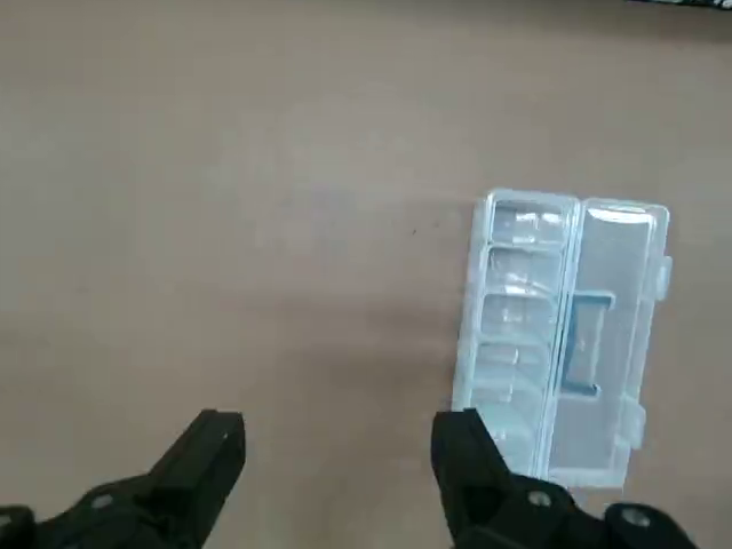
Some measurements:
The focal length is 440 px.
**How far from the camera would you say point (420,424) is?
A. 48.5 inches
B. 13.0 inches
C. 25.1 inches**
C. 25.1 inches

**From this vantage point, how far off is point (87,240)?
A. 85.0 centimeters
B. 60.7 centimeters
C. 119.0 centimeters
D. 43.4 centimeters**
B. 60.7 centimeters

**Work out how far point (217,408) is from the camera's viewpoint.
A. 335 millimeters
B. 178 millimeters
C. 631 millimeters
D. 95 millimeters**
C. 631 millimeters

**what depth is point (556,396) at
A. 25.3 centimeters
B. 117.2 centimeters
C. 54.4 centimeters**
C. 54.4 centimeters

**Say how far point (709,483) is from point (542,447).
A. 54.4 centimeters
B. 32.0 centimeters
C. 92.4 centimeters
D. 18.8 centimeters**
B. 32.0 centimeters

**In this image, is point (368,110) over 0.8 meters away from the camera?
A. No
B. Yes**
A. No

